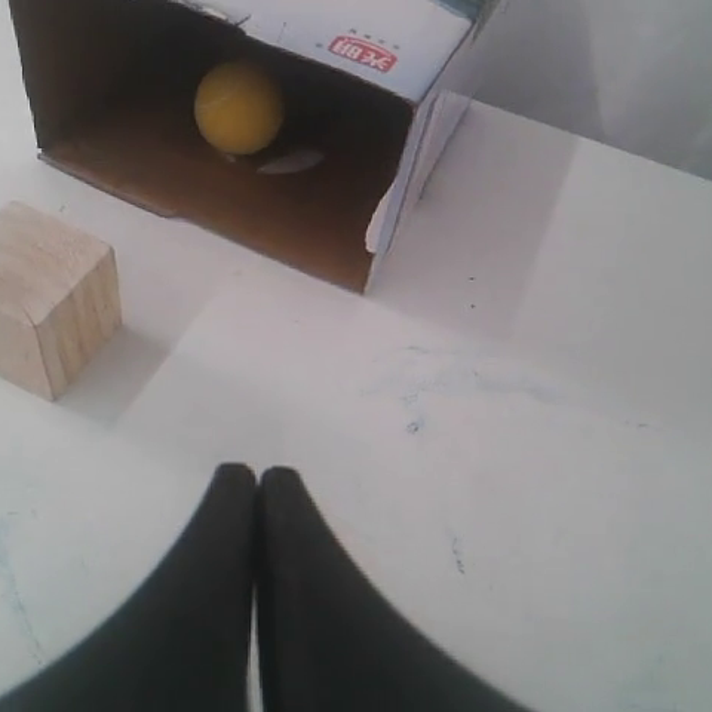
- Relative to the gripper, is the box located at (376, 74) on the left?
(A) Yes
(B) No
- B
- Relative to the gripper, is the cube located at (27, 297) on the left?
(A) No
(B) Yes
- B
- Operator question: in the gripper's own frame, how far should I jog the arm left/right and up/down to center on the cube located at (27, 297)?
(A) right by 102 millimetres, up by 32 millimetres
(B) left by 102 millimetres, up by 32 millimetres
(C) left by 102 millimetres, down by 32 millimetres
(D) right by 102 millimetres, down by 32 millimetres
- C
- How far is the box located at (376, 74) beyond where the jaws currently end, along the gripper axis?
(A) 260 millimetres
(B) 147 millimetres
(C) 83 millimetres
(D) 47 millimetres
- A
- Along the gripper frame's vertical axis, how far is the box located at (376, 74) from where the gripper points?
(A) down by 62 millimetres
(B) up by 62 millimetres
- B
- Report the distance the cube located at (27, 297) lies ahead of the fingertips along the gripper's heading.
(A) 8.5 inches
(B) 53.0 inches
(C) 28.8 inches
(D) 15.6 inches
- A
